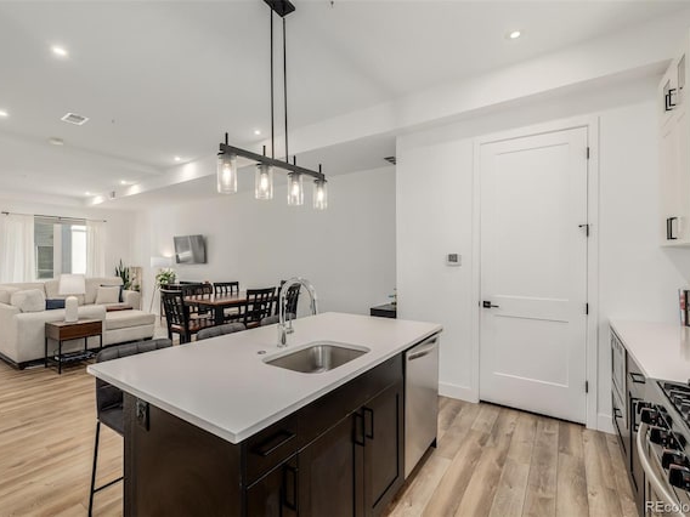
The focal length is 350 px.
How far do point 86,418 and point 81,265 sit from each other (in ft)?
22.4

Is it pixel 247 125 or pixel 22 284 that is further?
pixel 22 284

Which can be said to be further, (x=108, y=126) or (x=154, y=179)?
(x=154, y=179)

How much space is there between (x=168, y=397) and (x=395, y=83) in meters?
3.01

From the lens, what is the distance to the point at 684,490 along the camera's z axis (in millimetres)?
1009

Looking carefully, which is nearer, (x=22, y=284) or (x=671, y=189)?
(x=671, y=189)

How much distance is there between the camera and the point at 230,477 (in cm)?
102

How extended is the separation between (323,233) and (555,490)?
4.09m

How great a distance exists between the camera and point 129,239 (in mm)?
8953

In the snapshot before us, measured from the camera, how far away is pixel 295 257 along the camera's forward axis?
5775mm

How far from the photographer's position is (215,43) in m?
2.49

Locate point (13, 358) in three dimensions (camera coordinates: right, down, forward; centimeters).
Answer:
(-405, 122, 412)

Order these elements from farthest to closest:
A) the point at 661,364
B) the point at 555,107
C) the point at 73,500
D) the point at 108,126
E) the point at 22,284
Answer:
the point at 22,284 > the point at 108,126 > the point at 555,107 > the point at 73,500 > the point at 661,364

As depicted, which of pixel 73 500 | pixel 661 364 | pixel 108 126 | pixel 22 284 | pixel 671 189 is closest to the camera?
pixel 661 364

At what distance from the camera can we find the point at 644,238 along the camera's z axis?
2.55m

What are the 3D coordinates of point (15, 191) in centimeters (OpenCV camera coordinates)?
(-686, -140, 701)

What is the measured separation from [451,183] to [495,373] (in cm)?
178

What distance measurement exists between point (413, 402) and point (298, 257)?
3965 mm

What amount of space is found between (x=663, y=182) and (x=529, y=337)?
1.45 m

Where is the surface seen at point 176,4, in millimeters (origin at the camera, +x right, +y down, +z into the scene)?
(-1037, -1564, 2103)

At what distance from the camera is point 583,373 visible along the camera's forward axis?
109 inches

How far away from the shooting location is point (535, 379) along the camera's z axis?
296 centimetres

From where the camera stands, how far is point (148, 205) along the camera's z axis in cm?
793
